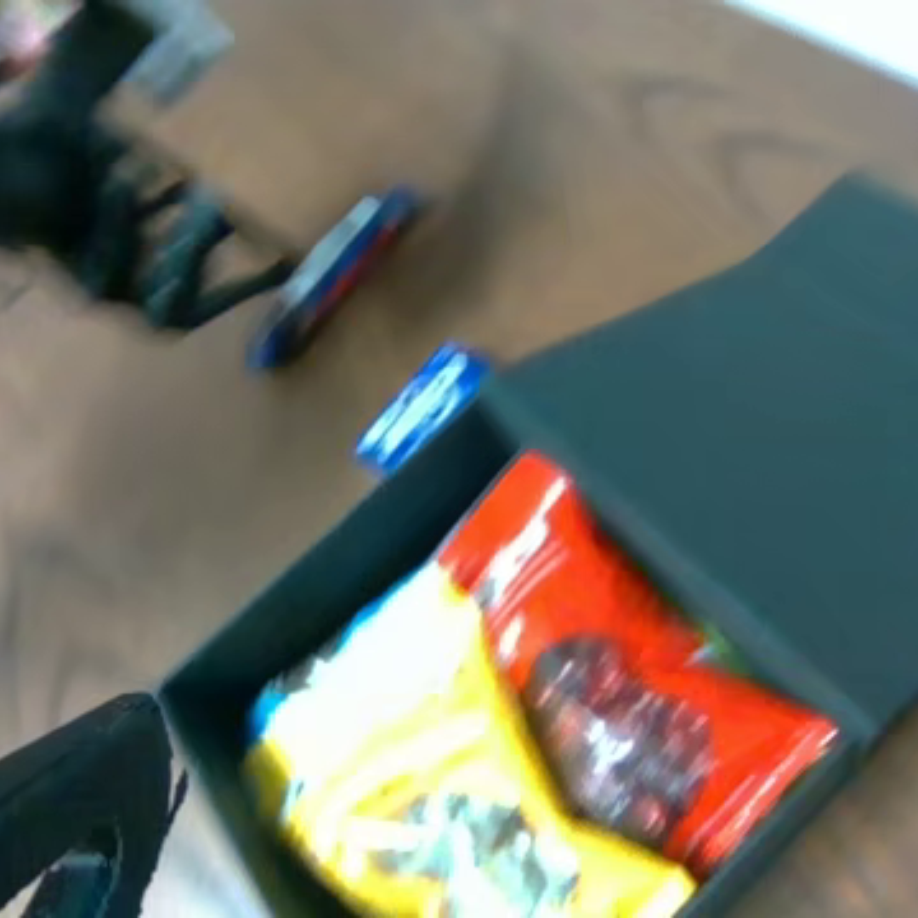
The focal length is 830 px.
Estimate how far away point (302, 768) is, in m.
0.311
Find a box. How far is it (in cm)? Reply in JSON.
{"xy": [852, 429], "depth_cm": 35.1}
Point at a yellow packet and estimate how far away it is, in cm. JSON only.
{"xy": [422, 814], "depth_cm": 28.9}
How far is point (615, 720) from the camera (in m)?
0.292
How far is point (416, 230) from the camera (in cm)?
52.2
